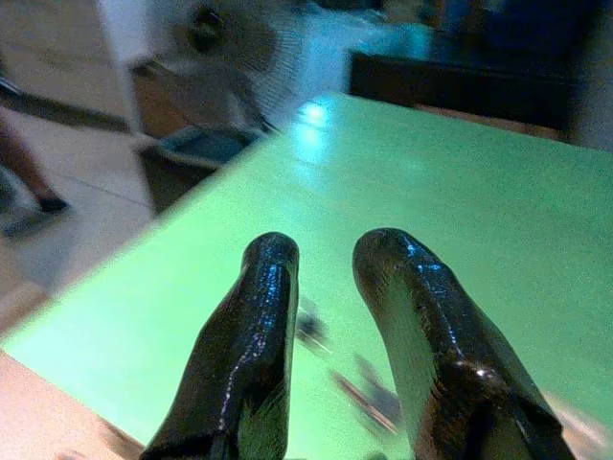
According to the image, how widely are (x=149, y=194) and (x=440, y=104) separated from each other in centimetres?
78.4

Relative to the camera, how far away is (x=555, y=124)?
84.5 cm

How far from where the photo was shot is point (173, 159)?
0.930m

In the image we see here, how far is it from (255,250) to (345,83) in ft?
3.162

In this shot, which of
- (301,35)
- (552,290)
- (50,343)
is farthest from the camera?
(301,35)

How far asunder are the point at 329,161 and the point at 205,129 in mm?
612

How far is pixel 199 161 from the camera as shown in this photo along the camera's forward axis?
913mm

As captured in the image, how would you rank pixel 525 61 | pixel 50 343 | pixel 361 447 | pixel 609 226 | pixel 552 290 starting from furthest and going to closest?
pixel 525 61 → pixel 609 226 → pixel 552 290 → pixel 50 343 → pixel 361 447

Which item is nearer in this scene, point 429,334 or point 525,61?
point 429,334

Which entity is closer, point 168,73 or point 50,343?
point 50,343

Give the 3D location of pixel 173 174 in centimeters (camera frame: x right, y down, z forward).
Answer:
(-31.7, -12.7, 91.4)

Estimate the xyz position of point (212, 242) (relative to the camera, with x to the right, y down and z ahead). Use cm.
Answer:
(-8.9, 1.4, 36.2)

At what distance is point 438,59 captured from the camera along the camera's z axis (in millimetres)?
881

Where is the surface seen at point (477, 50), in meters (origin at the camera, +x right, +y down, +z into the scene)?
(0.420, -0.440, 0.946)

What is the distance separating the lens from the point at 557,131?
846mm

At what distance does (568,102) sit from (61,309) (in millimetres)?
973

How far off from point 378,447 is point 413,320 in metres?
0.194

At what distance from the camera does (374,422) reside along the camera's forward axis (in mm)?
237

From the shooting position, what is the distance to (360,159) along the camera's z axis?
0.494 metres

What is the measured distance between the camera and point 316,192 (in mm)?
434

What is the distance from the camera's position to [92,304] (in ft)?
0.994

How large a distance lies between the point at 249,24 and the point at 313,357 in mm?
759
